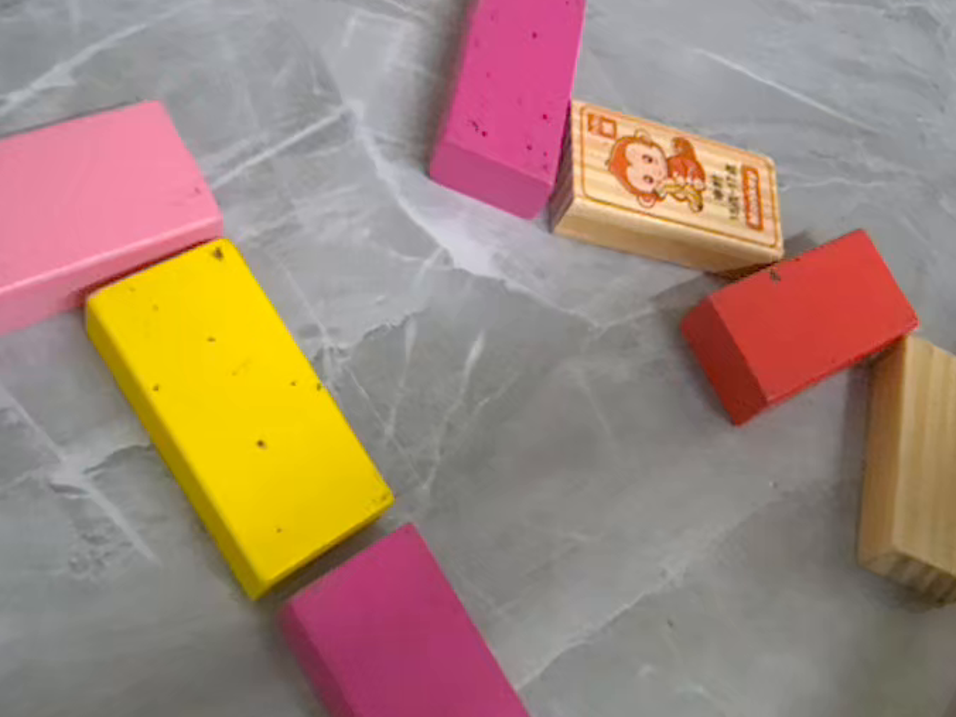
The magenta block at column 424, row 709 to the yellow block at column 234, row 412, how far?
roughly 62 millimetres

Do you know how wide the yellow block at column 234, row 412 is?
I'd say 32 millimetres.

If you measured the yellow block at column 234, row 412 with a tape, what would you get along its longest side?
About 61 millimetres.

